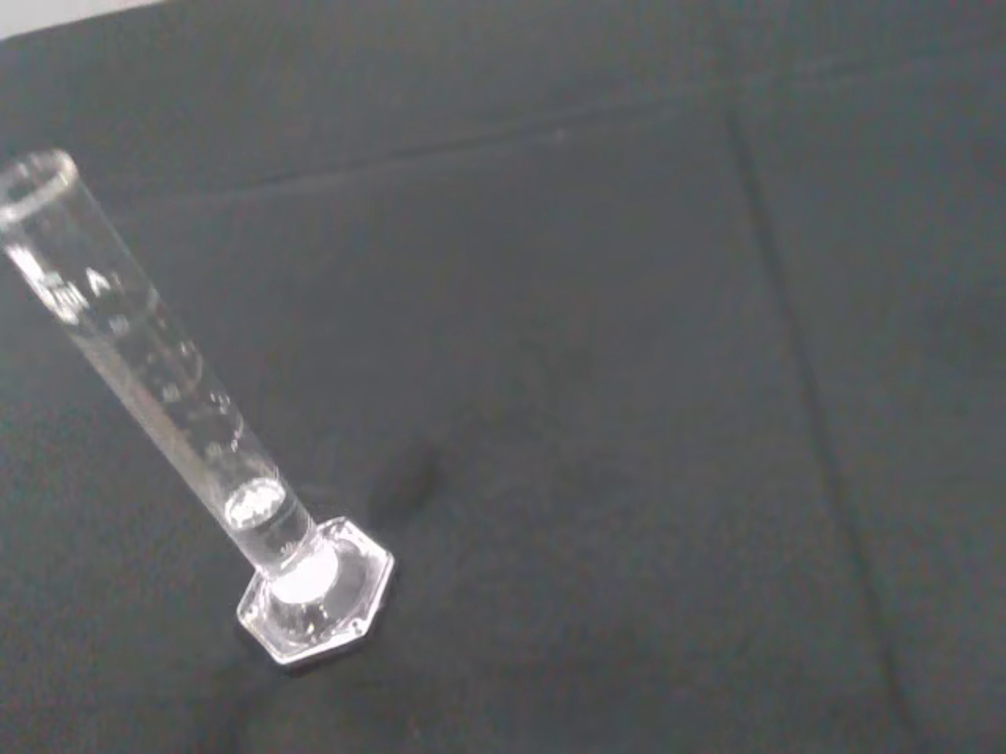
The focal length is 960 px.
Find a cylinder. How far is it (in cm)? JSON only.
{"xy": [57, 236], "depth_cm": 24.7}
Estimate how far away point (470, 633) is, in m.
0.35
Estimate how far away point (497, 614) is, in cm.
35.5
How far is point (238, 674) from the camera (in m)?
0.36
